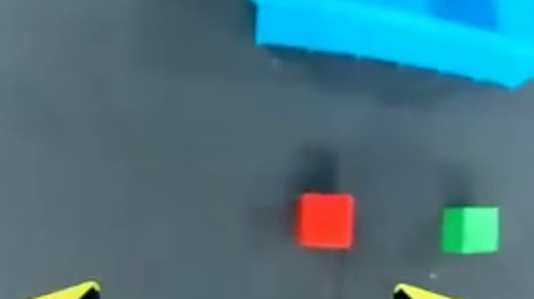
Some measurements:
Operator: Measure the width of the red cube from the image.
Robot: Around 36 millimetres.
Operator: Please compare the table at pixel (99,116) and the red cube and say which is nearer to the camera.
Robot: The red cube.
